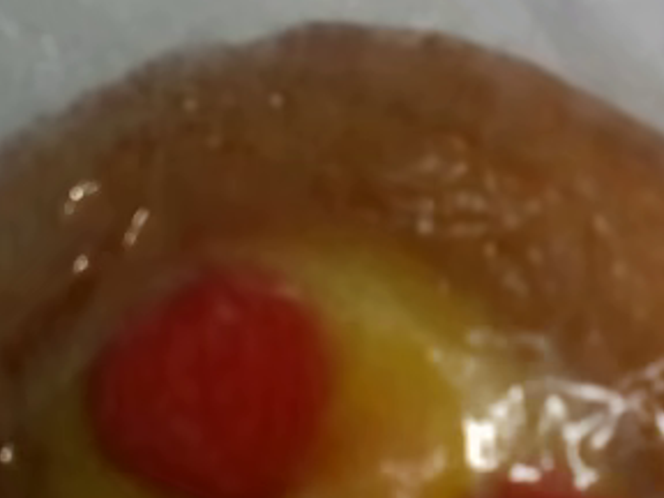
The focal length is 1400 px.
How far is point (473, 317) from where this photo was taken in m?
0.099

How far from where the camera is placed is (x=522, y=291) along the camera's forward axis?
0.100m

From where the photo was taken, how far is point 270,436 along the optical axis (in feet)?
0.311

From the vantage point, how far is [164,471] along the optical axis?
0.309 feet

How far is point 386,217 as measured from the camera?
0.101m
